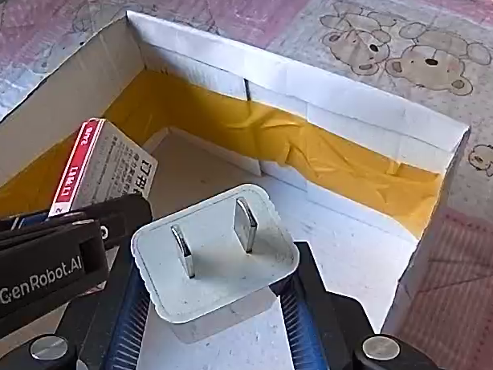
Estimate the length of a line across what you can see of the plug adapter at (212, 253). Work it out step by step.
True size ≈ 3.2 cm
Edge pixels: (145, 283), (283, 224)
Size in the image = sqrt((283 - 145)^2 + (283 - 224)^2) = 150 px
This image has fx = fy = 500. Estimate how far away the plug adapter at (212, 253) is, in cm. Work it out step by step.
Depth = focal length * true size / size in the image = 500 * 3.2 / 150 = 10.7 cm
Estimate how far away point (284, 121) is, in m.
0.294
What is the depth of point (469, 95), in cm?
37.2
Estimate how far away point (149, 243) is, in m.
0.105
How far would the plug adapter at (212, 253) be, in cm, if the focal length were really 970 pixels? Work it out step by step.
Depth = focal length * true size / size in the image = 970 * 3.2 / 150 = 20.7 cm
